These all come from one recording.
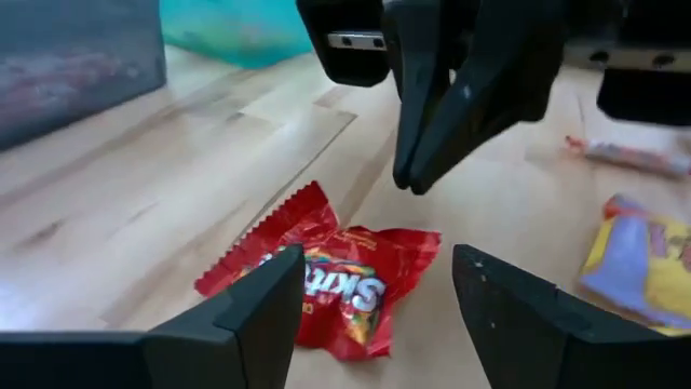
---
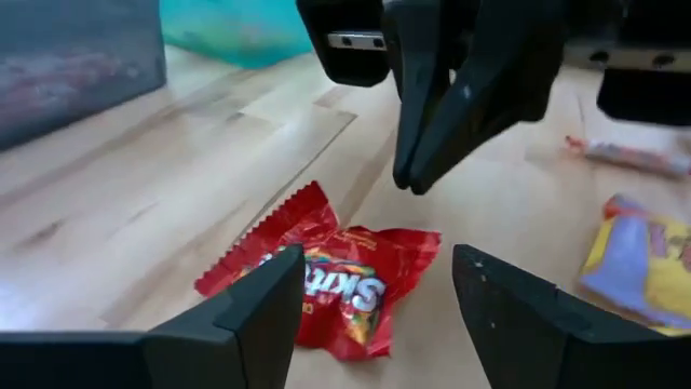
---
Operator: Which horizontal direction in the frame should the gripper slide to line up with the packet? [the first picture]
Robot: right
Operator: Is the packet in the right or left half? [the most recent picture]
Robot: right
